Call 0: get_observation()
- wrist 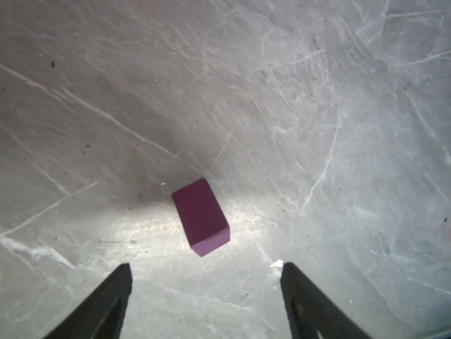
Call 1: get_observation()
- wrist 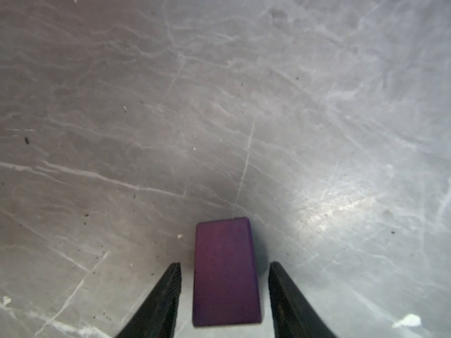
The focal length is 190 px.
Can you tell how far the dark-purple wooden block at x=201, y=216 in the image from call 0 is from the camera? Maybe 0.135 m.
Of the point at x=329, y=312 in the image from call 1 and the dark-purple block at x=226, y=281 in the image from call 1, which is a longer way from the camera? It would be the point at x=329, y=312 in the image from call 1.
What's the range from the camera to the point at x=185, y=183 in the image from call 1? The point at x=185, y=183 in the image from call 1 sits about 0.101 m away.
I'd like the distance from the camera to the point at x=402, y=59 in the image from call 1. The point at x=402, y=59 in the image from call 1 sits about 0.080 m away.
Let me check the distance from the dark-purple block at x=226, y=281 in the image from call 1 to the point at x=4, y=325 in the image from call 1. approx 0.177 m
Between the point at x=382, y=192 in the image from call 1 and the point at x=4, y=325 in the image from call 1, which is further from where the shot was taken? The point at x=4, y=325 in the image from call 1 is the farther one.
